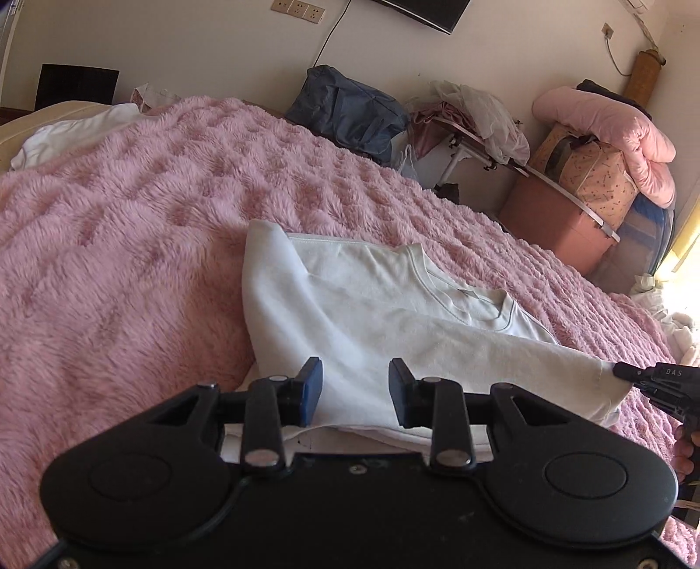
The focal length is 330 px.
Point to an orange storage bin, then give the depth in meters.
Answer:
(564, 218), 1.255 meters

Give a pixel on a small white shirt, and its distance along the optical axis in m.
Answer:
[376,306], 0.300 m

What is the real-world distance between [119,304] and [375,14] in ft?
5.449

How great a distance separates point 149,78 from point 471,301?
6.027 ft

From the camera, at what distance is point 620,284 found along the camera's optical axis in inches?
49.85

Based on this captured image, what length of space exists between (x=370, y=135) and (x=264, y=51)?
27.56 inches

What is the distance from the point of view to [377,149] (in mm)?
1393

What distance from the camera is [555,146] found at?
130.7cm

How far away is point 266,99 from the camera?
138.0 centimetres

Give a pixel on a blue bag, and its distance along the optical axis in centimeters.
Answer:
(345, 109), 125.7 centimeters

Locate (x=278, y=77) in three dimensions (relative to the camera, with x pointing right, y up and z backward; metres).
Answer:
(-0.396, 1.012, -1.323)

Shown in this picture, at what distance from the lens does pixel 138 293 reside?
0.197 m

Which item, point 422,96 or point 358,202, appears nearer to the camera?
point 358,202

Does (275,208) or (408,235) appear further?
(408,235)

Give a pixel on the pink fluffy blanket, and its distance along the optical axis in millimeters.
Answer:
(131,228), 230 millimeters

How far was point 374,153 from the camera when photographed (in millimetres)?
1397

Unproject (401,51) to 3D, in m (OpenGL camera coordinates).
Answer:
(0.203, 1.136, -1.287)

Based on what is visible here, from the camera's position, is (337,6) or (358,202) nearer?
(358,202)

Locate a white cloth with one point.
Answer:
[74,131]

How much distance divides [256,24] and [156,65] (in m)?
0.566

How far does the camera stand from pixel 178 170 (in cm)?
33.0

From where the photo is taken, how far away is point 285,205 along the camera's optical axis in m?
0.376
